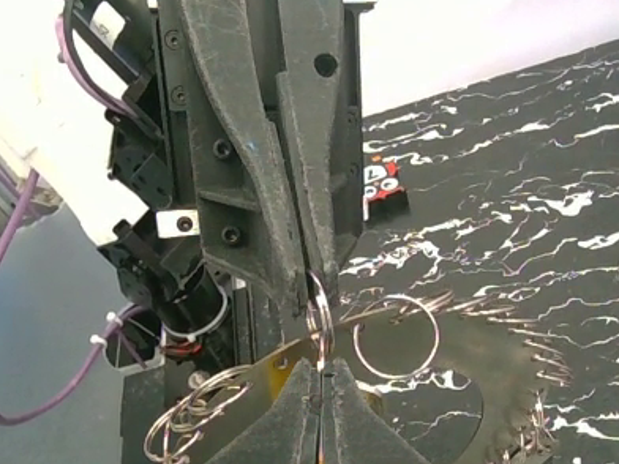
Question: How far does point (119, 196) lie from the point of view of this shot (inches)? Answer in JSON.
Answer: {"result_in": 18.7}

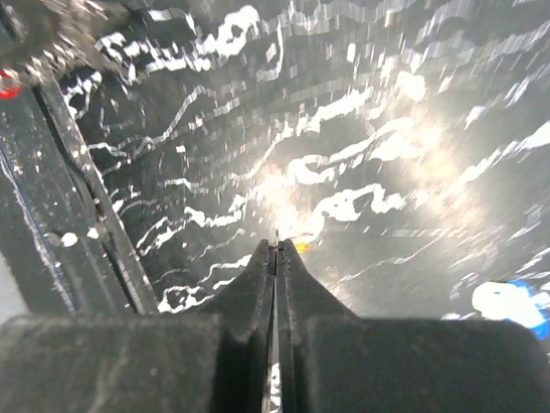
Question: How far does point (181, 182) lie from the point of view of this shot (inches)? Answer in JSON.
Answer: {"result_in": 14.0}

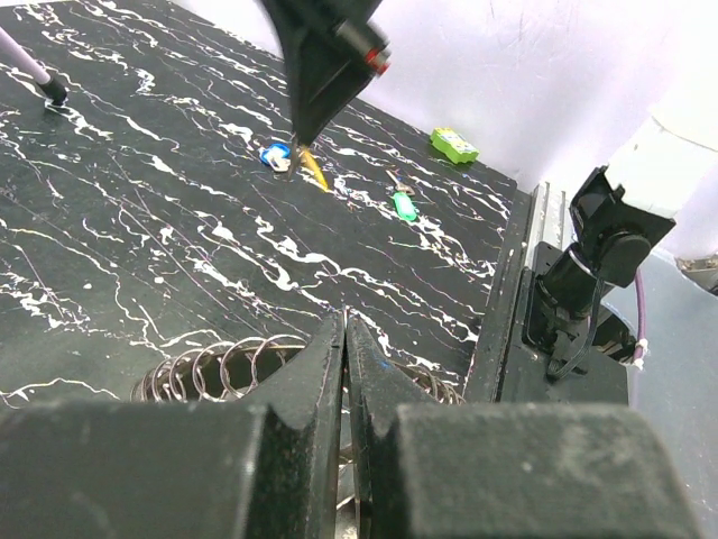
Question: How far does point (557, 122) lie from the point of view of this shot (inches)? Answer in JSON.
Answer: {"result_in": 26.0}

